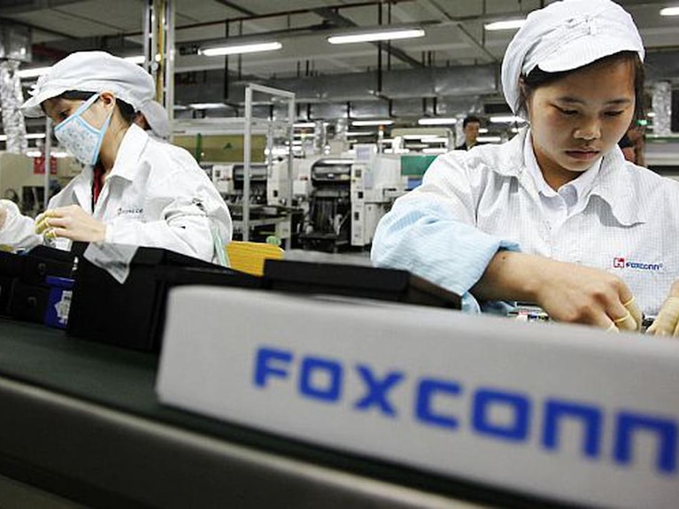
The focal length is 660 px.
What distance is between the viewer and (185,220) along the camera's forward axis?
1.76 metres

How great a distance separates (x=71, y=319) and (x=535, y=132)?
794 mm

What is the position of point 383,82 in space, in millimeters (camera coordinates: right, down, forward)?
(680, -2637, 10191)

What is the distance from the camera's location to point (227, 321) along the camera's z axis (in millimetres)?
463

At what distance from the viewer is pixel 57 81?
2.02 meters

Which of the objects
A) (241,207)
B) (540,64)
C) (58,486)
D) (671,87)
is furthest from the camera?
(671,87)

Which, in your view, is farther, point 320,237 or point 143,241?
point 320,237

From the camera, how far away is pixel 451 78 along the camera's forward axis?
9786 mm

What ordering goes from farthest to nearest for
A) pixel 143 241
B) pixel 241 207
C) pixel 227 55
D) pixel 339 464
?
pixel 227 55 > pixel 241 207 > pixel 143 241 > pixel 339 464

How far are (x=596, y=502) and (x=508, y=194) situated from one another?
871mm

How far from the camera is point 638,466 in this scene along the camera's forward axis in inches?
13.5

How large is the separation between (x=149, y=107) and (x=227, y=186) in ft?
14.4

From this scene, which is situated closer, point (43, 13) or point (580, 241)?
point (580, 241)

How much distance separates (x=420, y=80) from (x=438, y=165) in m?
9.12

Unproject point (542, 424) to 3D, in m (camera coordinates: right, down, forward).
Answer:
(0.11, 0.09, 0.36)

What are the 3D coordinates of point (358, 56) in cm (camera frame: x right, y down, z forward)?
(32, -327, 1095)

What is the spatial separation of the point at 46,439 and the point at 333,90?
1040cm

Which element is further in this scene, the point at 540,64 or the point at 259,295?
the point at 540,64

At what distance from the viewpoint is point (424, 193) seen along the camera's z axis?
1.04 meters

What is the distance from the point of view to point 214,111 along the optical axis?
14273 mm

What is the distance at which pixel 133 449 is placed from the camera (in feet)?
1.56

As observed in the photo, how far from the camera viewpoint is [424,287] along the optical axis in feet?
1.73

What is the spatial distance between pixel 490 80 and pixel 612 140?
29.6 ft
